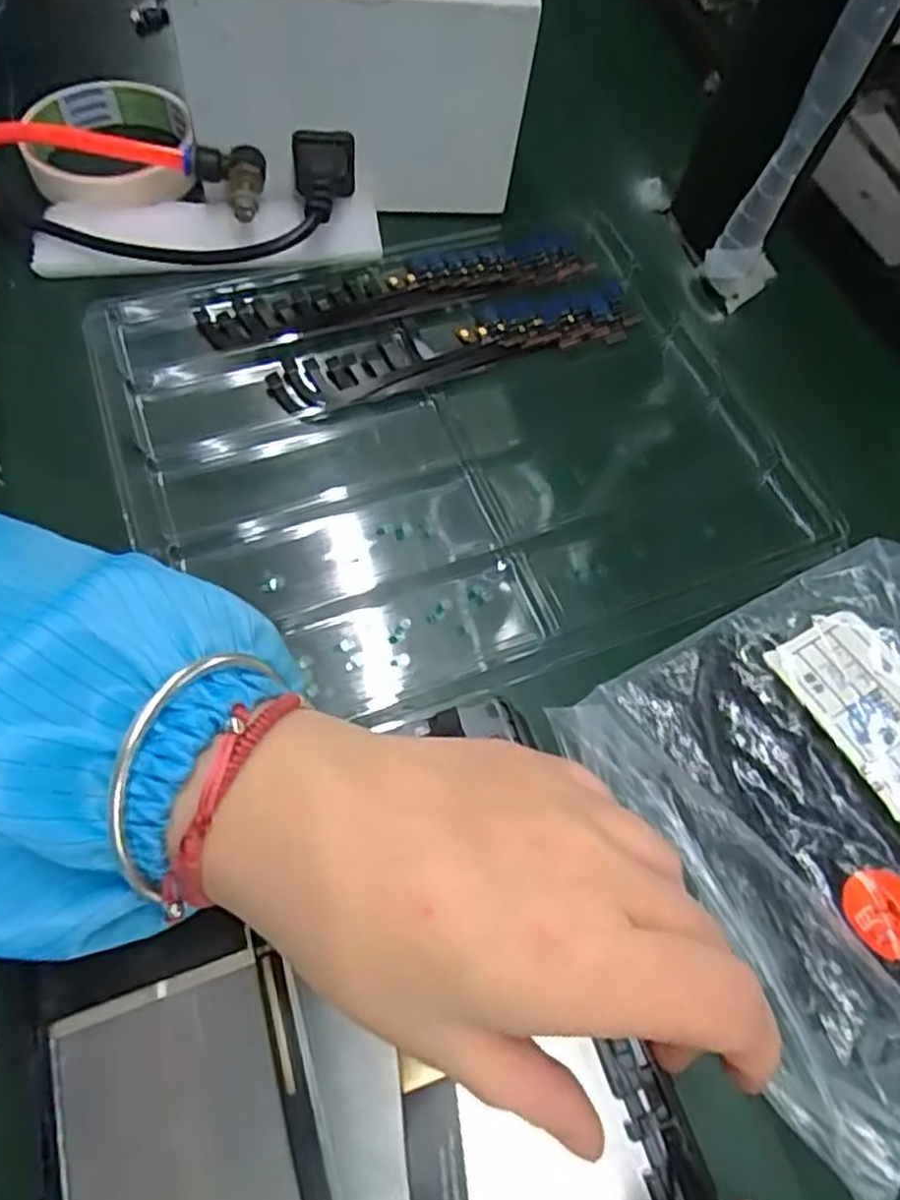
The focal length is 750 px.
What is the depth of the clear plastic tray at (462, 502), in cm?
31.6
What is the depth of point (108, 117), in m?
0.361
